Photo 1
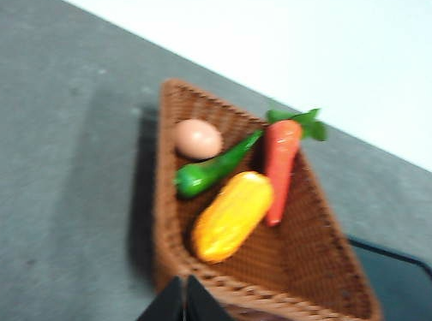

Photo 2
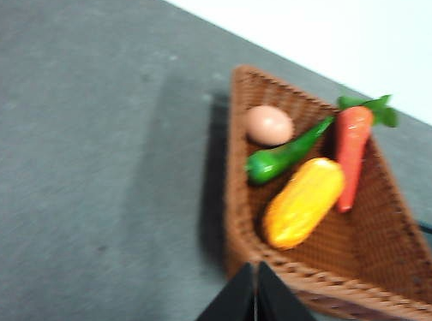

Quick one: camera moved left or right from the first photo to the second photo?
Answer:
Left
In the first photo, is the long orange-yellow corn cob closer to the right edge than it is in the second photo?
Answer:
No
